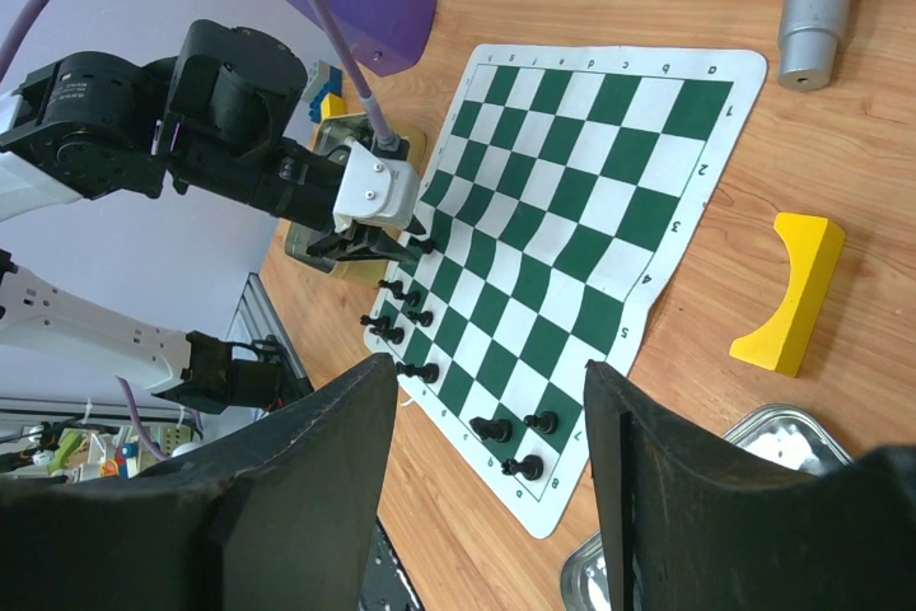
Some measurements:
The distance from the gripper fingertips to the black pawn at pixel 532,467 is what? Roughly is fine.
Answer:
242mm in a straight line.
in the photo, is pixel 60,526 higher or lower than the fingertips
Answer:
In the photo, pixel 60,526 appears lower than the fingertips.
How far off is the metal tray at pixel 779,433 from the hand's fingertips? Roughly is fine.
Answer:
Something like 181mm.
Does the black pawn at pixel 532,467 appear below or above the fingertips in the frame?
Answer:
The black pawn at pixel 532,467 appears below the fingertips in the frame.
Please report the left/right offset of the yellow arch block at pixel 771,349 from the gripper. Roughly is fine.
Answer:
My estimate is 128mm to the right.
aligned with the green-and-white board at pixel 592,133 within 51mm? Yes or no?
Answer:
No
